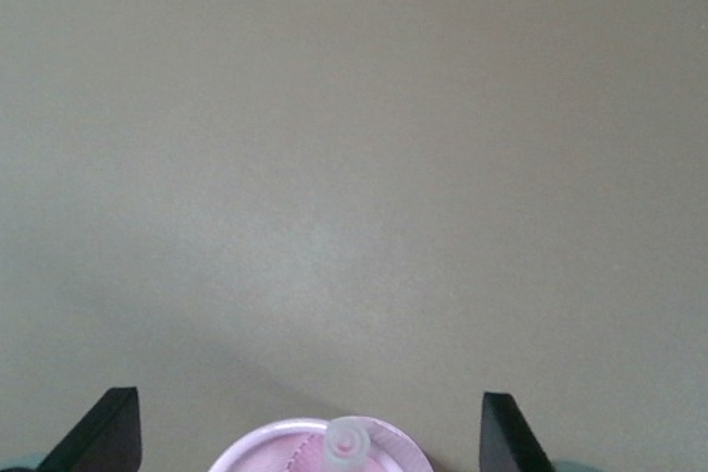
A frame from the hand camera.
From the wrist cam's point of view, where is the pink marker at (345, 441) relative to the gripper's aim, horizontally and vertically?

Right: 1.0 centimeters, down: 1.3 centimeters.

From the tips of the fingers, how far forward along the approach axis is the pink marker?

1.8 centimeters.

